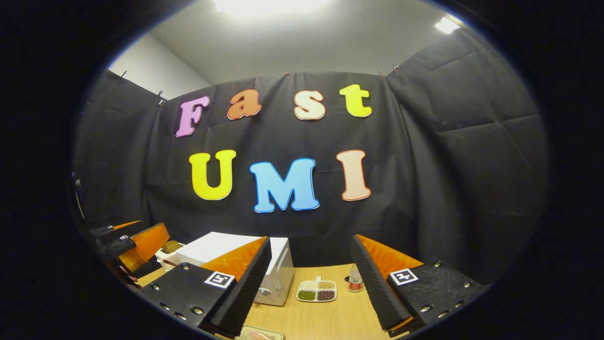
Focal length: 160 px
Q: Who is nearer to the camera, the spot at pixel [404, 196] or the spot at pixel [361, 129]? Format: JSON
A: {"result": "spot at pixel [404, 196]"}
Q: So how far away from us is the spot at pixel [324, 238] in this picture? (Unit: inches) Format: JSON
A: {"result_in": 29.7}
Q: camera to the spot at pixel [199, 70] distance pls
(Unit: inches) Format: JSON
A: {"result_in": 60.5}
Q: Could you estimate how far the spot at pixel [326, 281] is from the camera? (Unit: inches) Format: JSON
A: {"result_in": 20.8}
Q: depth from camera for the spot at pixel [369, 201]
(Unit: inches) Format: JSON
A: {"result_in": 29.9}
